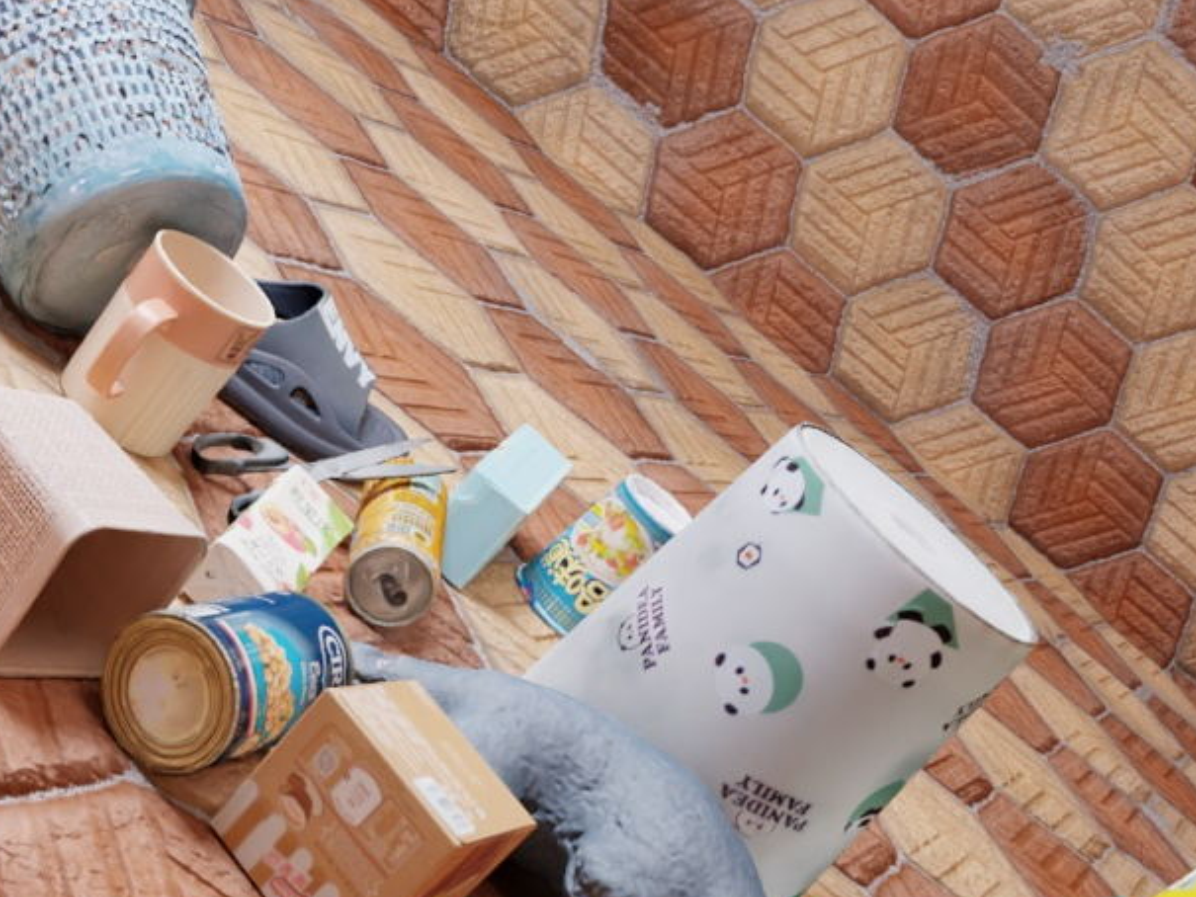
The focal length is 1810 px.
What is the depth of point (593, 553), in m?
1.258
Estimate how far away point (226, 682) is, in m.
0.815
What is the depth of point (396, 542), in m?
1.112
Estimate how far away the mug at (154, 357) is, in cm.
104.0
